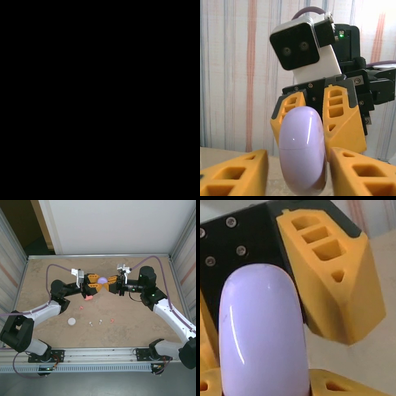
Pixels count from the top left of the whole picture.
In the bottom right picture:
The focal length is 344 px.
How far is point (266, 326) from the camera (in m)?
0.075
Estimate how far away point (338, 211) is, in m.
0.150
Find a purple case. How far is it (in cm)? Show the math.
Location: (252, 343)
Opposite edges: (221, 370), (308, 364)
Apparent span = √((308 − 221)² + (370 − 364)²) = 87 px
Physical span ≈ 1.9 cm
Depth = focal length × physical span ÷ apparent span = 344 × 1.9 ÷ 87 = 7.5 cm
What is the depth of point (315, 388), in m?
0.079
